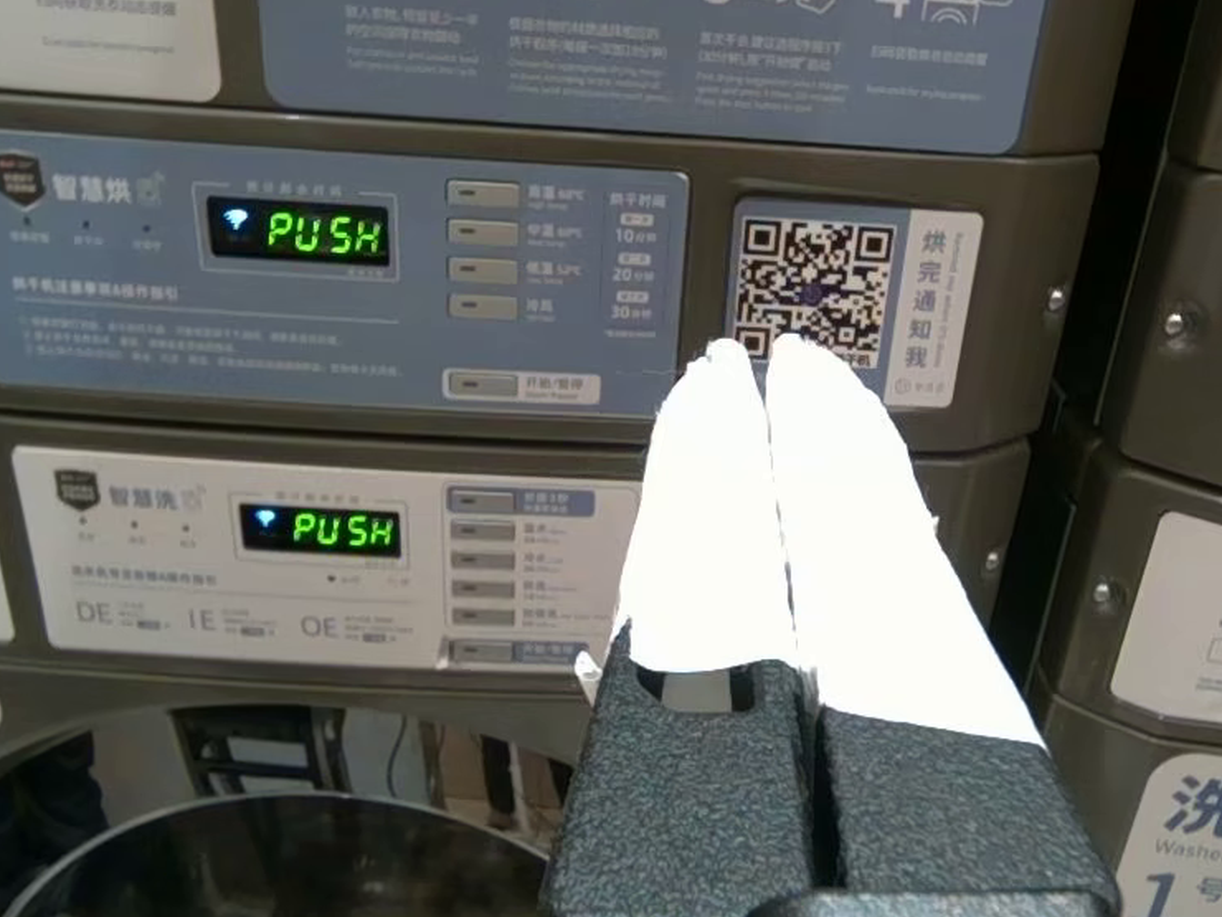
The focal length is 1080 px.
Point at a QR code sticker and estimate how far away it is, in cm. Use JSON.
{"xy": [811, 270], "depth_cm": 43.9}
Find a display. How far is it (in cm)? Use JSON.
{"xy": [327, 232], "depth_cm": 42.3}
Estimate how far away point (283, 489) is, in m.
0.467
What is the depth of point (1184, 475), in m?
0.474
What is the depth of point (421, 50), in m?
0.392
